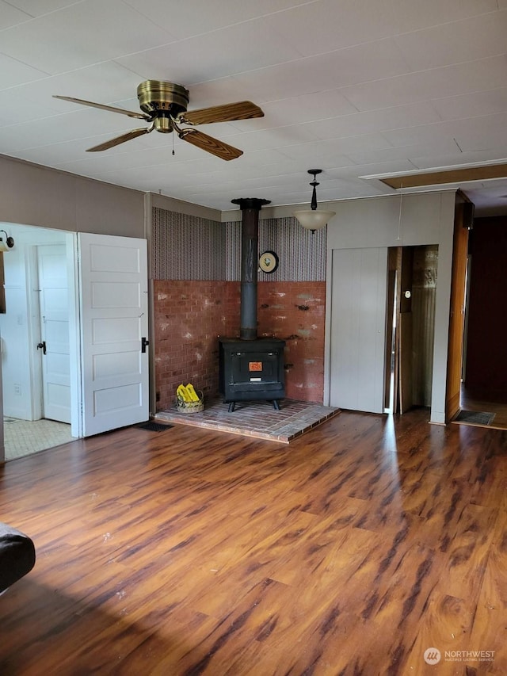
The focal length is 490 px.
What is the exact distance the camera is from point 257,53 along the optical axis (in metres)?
2.21

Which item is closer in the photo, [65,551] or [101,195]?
[65,551]

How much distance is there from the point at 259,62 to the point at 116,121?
122cm

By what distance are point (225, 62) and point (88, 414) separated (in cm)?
360

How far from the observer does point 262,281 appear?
259 inches

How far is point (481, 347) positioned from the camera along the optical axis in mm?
7289

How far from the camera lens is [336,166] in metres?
4.20

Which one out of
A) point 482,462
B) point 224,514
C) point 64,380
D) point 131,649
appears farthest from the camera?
point 64,380

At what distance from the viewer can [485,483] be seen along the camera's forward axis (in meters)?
3.77

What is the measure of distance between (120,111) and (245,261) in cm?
368

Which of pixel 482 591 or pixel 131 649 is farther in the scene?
pixel 482 591

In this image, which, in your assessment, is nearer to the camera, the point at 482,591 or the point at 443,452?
the point at 482,591

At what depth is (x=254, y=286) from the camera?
606 centimetres

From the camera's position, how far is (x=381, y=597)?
7.82 ft

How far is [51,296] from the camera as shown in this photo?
5395mm

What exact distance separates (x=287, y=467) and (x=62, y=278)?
3.11 m

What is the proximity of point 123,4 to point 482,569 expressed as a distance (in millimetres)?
3108

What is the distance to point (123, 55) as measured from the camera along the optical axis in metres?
2.24

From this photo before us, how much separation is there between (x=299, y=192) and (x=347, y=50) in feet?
10.5

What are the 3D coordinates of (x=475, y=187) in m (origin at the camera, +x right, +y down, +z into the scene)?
(2.29, -1.55, 5.08)

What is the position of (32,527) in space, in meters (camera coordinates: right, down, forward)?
(-1.36, 1.17, 3.04)

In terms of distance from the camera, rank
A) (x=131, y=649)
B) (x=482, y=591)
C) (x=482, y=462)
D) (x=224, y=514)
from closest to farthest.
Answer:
(x=131, y=649)
(x=482, y=591)
(x=224, y=514)
(x=482, y=462)

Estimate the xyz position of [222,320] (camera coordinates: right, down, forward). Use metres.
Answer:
(-0.43, -0.24, 6.78)
